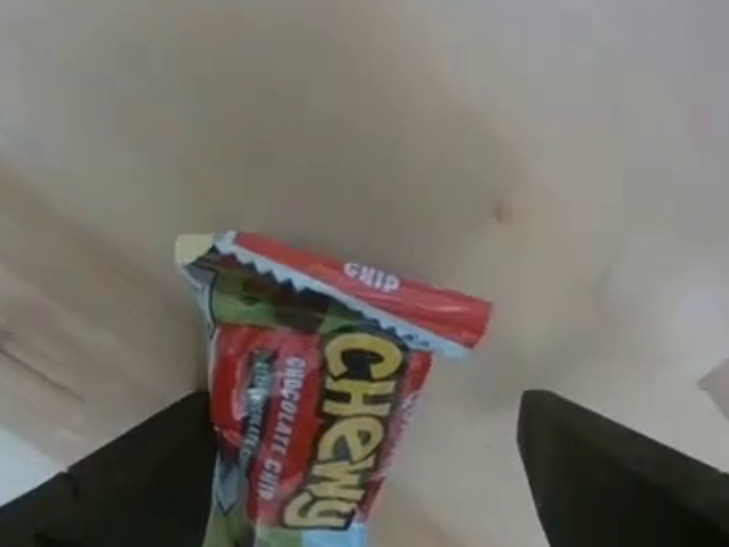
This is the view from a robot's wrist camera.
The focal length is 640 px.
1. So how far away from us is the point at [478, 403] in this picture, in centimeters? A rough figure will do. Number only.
12
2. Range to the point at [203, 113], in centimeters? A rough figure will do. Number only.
9
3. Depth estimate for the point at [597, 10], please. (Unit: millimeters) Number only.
90
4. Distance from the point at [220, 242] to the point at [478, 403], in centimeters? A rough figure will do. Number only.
6
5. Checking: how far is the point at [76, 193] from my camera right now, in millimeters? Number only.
89
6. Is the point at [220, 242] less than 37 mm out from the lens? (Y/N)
N
